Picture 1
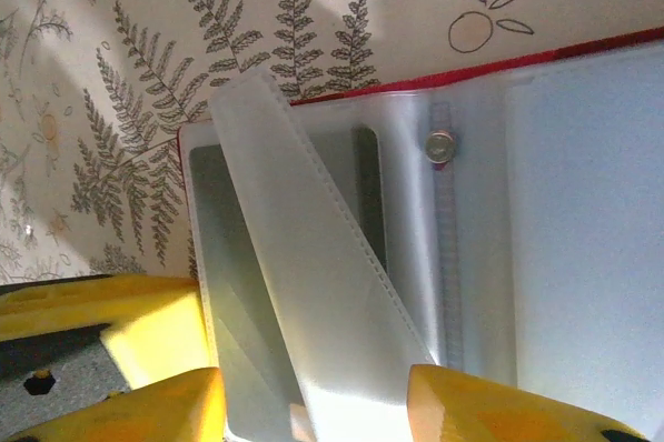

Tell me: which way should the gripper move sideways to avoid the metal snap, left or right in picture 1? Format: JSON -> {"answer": "left"}
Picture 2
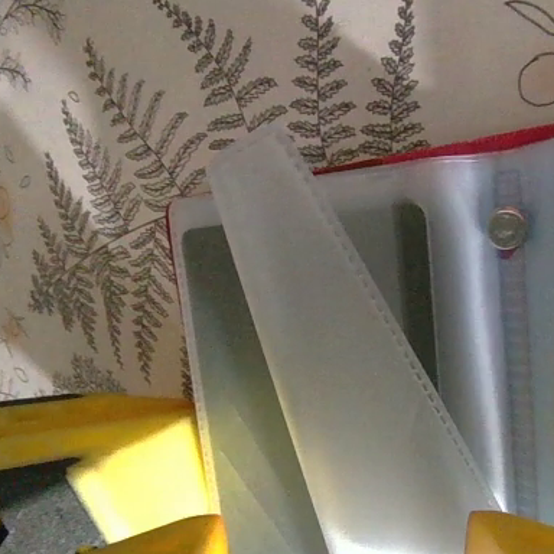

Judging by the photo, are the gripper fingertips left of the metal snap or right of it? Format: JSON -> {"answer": "left"}
